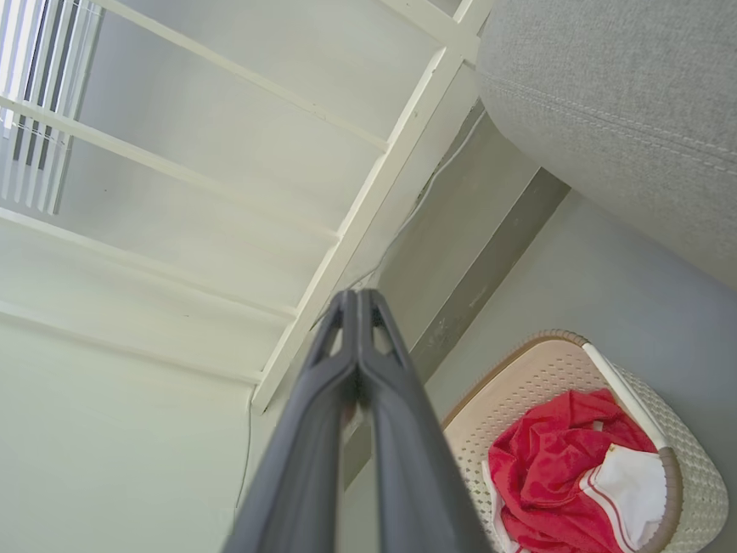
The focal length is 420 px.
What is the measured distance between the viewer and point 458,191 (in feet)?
2.75

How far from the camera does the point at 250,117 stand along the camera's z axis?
0.91 metres

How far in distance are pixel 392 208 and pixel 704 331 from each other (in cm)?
73.1

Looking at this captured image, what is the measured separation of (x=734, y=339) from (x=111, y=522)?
1039 millimetres

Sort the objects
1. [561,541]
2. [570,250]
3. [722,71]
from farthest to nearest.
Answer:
[570,250]
[561,541]
[722,71]

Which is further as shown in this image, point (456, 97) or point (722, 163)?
point (456, 97)

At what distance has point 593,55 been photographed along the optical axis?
25.5cm

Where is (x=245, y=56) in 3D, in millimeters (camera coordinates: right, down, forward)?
(-255, -461, 847)

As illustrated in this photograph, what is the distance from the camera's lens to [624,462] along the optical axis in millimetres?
421

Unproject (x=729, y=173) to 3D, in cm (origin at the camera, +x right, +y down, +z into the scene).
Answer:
(15.7, -4.5, 18.3)

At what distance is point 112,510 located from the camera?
0.80 m

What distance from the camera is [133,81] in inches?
32.51

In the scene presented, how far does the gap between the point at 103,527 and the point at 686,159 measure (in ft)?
3.44

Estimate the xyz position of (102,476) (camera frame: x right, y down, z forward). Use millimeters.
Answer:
(-532, 401, 801)

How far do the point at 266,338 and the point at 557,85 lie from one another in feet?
2.87

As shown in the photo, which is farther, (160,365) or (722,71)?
(160,365)

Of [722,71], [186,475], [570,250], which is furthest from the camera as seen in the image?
[186,475]

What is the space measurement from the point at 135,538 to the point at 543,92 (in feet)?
3.35

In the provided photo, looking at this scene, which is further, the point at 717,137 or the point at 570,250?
the point at 570,250

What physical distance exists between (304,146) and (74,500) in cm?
87.4

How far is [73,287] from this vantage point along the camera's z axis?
84.6 centimetres

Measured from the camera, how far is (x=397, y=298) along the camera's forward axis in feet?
2.94

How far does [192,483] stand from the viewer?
2.886ft
